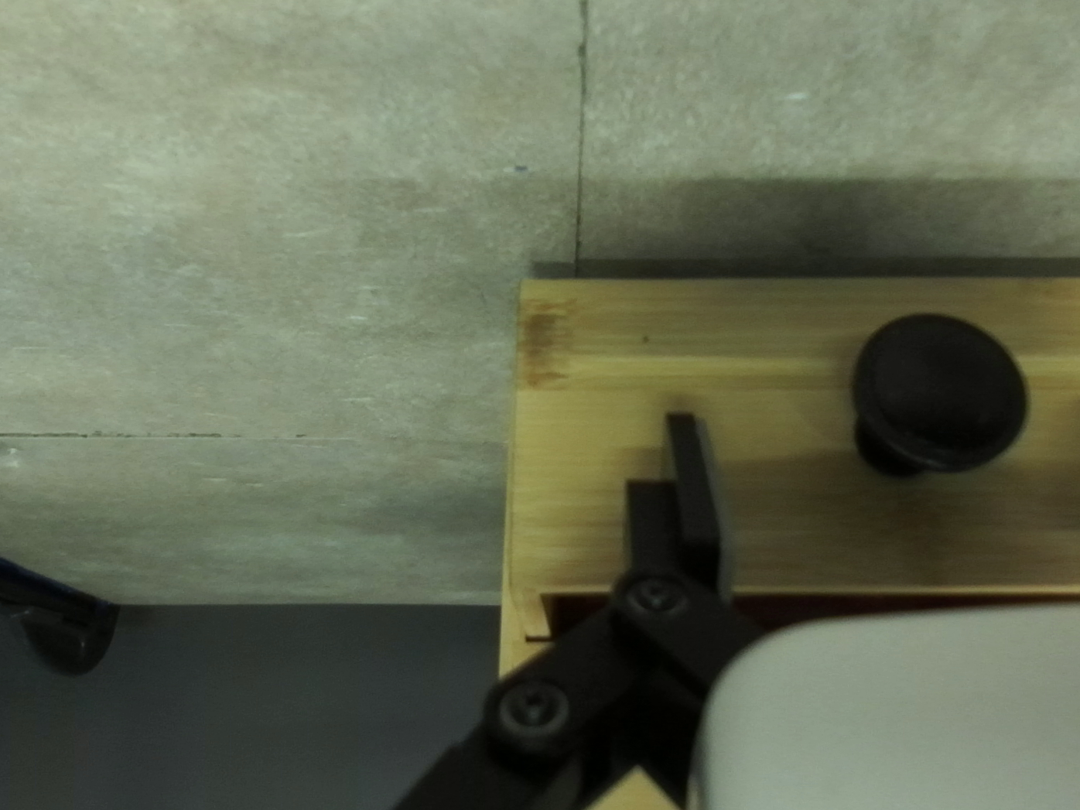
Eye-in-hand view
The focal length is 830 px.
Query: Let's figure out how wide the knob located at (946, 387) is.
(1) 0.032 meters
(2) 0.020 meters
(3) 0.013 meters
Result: (1)
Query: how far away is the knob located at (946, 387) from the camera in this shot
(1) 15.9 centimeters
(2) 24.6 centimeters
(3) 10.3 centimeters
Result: (1)
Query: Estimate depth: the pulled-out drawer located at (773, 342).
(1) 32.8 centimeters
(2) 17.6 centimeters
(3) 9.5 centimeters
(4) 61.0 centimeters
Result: (2)
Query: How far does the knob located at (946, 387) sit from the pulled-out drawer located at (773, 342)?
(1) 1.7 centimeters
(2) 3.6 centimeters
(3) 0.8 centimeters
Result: (2)
